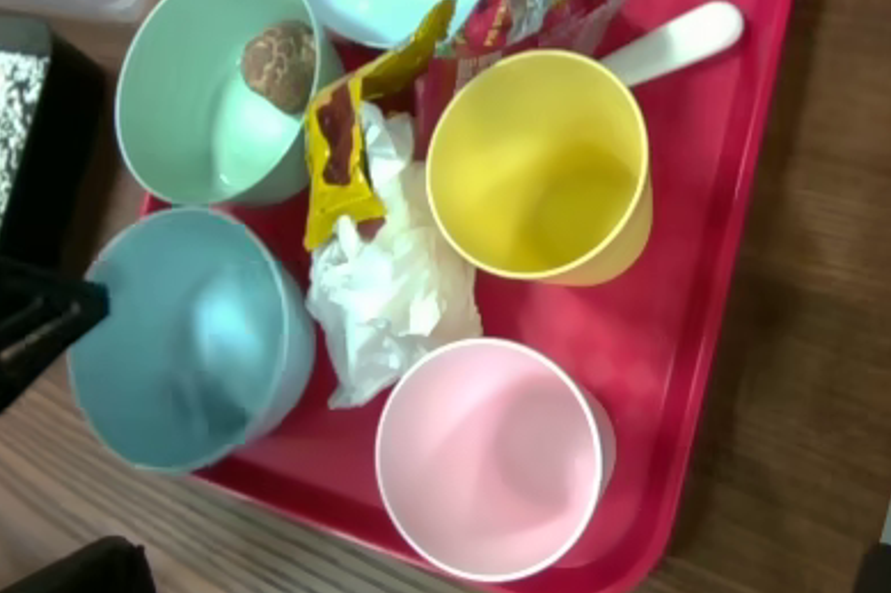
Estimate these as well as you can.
After rotating the photo 90 degrees clockwise, is the yellow cup lower or higher than the tissue?
lower
A curtain is lowered over the photo from its top edge. Which of the yellow cup or the tissue gets covered first?
the yellow cup
To correct an aim that landed on the yellow cup when the tissue was the target, which way in the image should it move, right or left?
left
